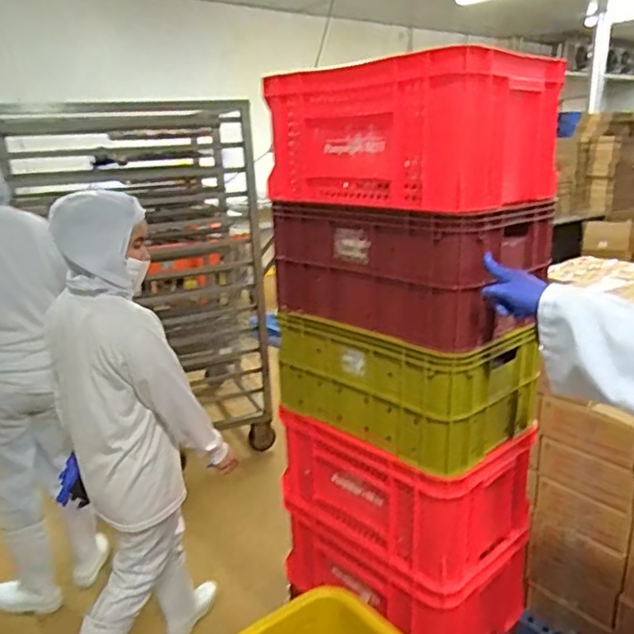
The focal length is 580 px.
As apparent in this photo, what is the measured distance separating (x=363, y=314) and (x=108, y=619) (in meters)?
1.158

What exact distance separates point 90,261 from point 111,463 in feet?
1.687

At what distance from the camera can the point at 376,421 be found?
3.898 feet

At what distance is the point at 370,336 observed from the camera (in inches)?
44.82

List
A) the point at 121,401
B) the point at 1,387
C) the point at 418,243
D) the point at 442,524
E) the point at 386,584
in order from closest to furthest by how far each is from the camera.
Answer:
the point at 418,243
the point at 442,524
the point at 386,584
the point at 121,401
the point at 1,387

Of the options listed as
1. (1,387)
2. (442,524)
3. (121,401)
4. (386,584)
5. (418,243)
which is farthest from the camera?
(1,387)

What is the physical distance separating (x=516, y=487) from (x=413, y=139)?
2.543 feet

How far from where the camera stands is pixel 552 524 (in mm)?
1627

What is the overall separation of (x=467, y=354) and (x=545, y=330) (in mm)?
182

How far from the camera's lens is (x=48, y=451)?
1.928 metres

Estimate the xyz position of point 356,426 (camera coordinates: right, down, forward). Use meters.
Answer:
(0.085, 0.231, 1.229)

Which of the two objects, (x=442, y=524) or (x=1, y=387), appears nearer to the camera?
(x=442, y=524)

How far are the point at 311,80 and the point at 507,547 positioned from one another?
3.479 feet

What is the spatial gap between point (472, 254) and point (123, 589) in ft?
4.370

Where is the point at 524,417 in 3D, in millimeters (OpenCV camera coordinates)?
(438, 211, 1222)

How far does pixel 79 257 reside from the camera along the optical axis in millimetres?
1390

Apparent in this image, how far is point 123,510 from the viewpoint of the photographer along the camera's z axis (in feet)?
4.927

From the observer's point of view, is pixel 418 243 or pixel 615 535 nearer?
pixel 418 243

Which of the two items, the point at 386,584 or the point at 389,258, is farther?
the point at 386,584

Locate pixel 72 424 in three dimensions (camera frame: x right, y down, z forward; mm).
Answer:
(-703, 309, 1671)

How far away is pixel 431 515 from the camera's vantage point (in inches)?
43.99

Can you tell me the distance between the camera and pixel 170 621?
6.081 ft

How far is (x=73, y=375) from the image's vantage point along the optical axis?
151.5cm
